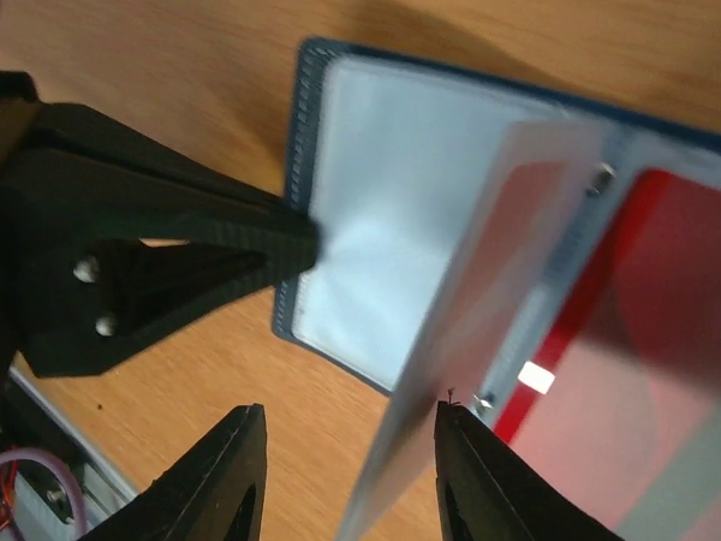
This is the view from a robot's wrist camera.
- distance from camera to the spot at (149,130): 19.0 cm
- depth to the spot at (231,320): 19.3 cm
- the spot at (434,54) camera range: 12.4 cm
